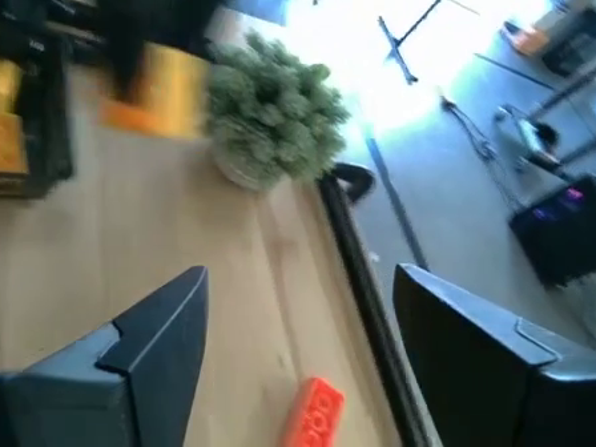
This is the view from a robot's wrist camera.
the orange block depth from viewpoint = 344 millimeters
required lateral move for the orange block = Right
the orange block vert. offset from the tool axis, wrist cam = 220 millimeters down
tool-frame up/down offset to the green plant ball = 13 millimeters up
